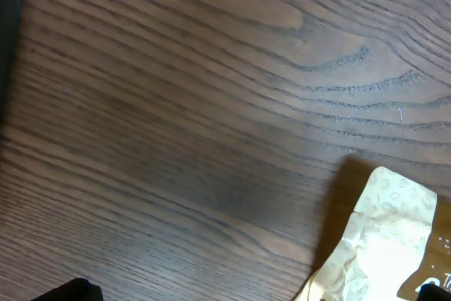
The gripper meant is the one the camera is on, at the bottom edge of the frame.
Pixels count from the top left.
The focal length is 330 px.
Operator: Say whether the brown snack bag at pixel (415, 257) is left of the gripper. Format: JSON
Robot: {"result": false}
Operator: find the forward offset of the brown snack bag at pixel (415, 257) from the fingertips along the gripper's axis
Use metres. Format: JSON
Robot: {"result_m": 0.067}
